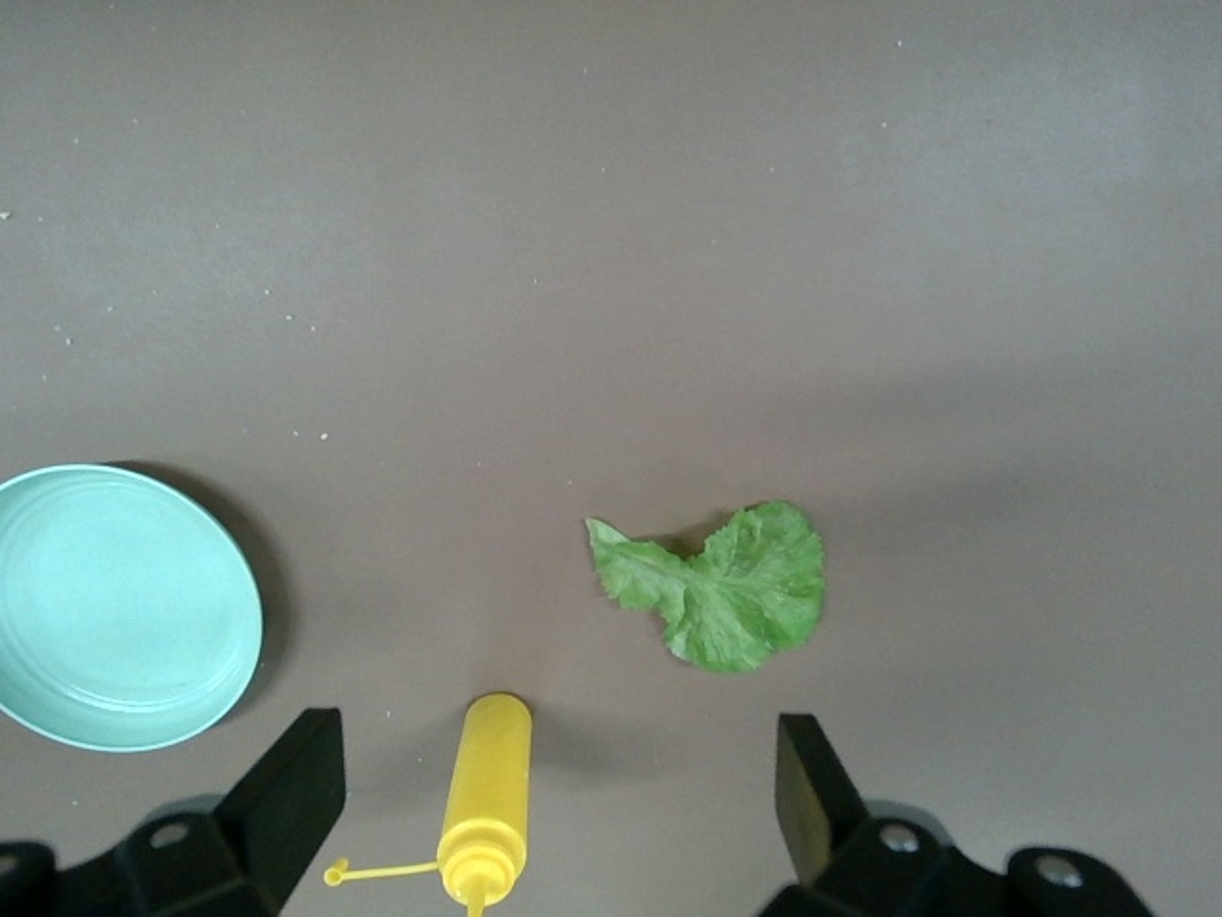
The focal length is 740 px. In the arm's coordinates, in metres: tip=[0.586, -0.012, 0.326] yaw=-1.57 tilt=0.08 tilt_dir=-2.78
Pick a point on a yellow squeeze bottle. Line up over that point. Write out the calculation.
Yellow squeeze bottle: pixel (482, 849)
Spot straight below the gripper: (580, 458)
Gap right in the image ≈ -0.054 m
Gap up in the image ≈ -0.181 m
Image right, in the arm's axes = (cos(yaw), sin(yaw)) = (cos(-1.57), sin(-1.57)) = (0.001, -1.000)
Image up, in the arm's axes = (-sin(yaw), cos(yaw)) = (1.000, 0.001)
Move = gap right × image right + gap up × image up = -0.054 × (0.001, -1.000) + (-0.181) × (1.000, 0.001) = (-0.181, 0.054) m
New position = tip + move = (0.586, -0.012) + (-0.181, 0.054) = (0.405, 0.042) m
Length of the move = √((-0.181)² + 0.054²) = 0.189 m
Lined up already (within 0.02 m)? 0.189 ≥ 0.02, so no
